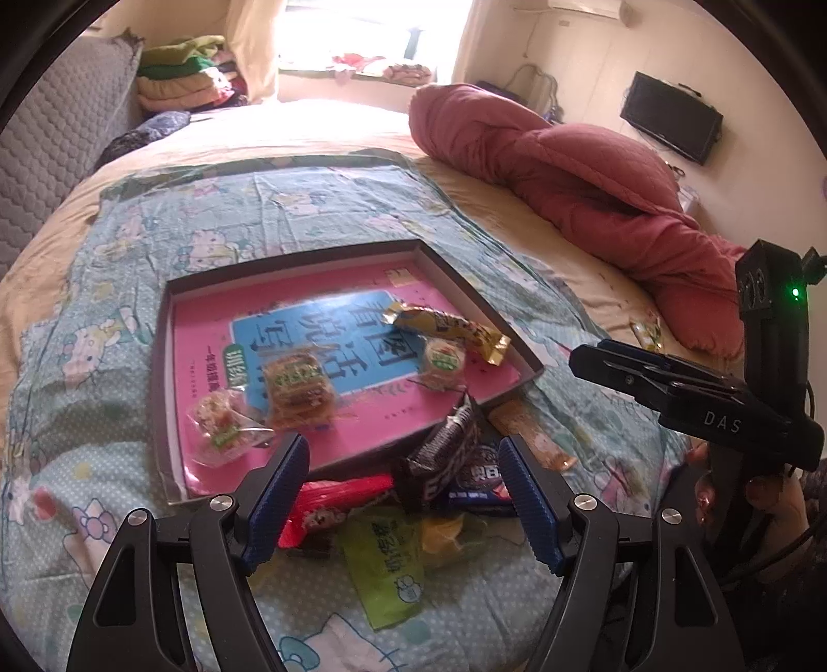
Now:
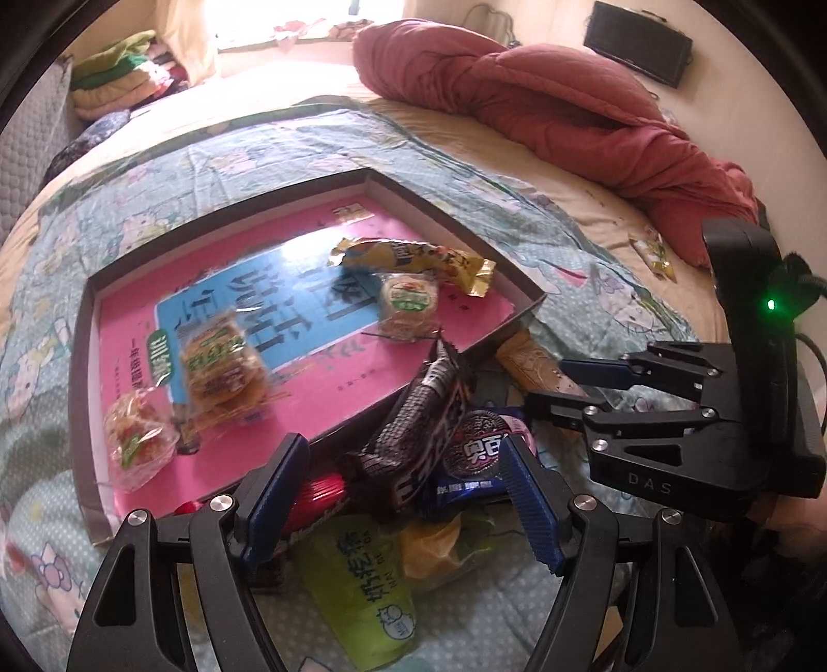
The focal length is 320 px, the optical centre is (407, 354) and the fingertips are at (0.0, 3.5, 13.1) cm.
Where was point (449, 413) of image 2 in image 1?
[466, 444]
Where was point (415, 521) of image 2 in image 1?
[431, 515]
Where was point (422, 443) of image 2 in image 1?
[447, 460]
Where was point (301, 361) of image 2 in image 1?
[358, 392]
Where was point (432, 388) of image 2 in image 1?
[459, 425]
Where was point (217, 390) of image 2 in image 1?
[299, 403]
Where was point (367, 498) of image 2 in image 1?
[402, 494]
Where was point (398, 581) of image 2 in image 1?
[414, 558]
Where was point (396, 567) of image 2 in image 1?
[414, 546]
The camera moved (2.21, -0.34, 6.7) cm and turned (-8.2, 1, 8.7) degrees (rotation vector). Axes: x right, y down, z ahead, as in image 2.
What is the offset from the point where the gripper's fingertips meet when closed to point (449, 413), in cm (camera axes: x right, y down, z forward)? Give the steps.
Match in image 1: (466, 444)
Lens distortion: too large to triangulate
Depth by eye ≈ 13.2 cm
Right of the camera = (x - centre x) × depth / focal length = (449 - 407) × 13.2 / 320 = 1.7 cm
Down from the camera = (y - centre y) × depth / focal length = (413 - 354) × 13.2 / 320 = 2.4 cm
Offset = (right, down, depth) - fingertips = (1.7, 2.4, 13.2) - (0.0, 3.5, 13.1) = (1.7, -1.1, 0.1) cm
Would the fingertips close on that exact spot? yes
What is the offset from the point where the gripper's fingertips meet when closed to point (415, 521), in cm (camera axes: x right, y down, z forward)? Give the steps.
Match in image 1: (431, 515)
Lens distortion: large, but it mostly cancels out here
Corrected for the turn = (431, 515) rotated by (8.2, -1, -8.7) degrees = (444, 456)
Shift in y = 456 - 521 = -65 px
Pixels from centre = 456 - 354 = 102 px
Depth = (focal length × move down - pixels from centre × move ahead) / shift = (320 × (-0.34) - 102 × 6.7) / (-65) = (-108.8 - 683.4) / (-65) = -792.2 / (-65) = 12.2 cm
Right of the camera ≈ 0.3 cm
Down from the camera ≈ 7.1 cm
Offset = (right, down, depth) - fingertips = (0.3, 7.1, 12.2) - (0.0, 3.5, 13.1) = (0.3, 3.6, -0.9) cm
Would the fingertips close on that exact spot? no
